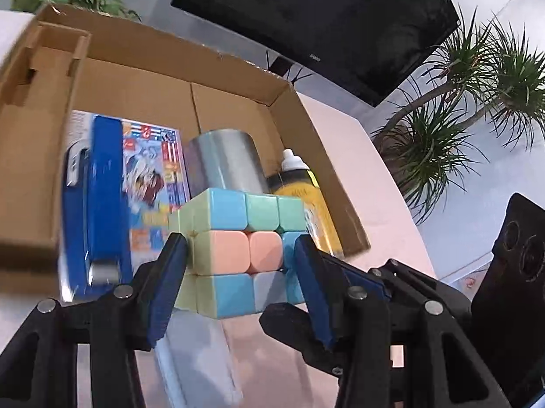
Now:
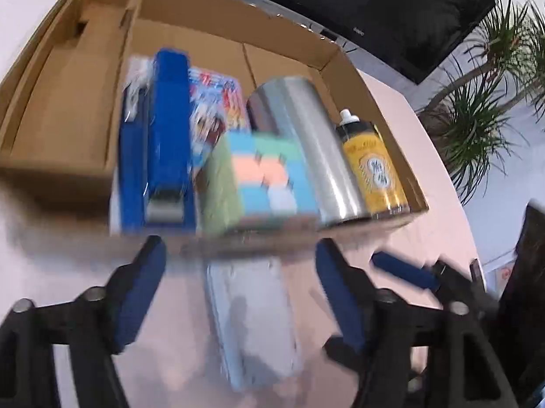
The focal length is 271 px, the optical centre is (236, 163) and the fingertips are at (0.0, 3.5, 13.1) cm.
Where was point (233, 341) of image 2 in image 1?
[176, 381]
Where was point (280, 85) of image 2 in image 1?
[215, 137]
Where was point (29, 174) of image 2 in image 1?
out of view
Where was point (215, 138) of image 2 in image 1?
[153, 195]
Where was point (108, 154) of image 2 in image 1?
[52, 221]
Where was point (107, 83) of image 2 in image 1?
[51, 144]
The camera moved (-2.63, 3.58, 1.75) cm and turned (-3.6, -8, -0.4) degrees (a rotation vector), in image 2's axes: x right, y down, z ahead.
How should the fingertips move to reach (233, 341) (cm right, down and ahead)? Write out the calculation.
In image 1: (176, 381)
Lens distortion: too large to triangulate
Estimated depth ≈ 16.4 cm
Right of the camera ≈ -0.3 cm
Down from the camera ≈ 12.8 cm
From the fingertips = (right, down, depth) − fingertips = (-0.3, 12.8, 16.4) − (0.0, 3.5, 13.1) = (-0.3, 9.3, 3.3) cm
Between the fingers? no
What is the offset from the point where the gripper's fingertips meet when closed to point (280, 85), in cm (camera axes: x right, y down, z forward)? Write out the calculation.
In image 1: (215, 137)
Lens distortion: too large to triangulate
Estimated depth ≈ 26.7 cm
Right of the camera ≈ 4.5 cm
Down from the camera ≈ -8.0 cm
From the fingertips = (right, down, depth) − fingertips = (4.5, -8.0, 26.7) − (0.0, 3.5, 13.1) = (4.5, -11.5, 13.6) cm
Between the fingers? no
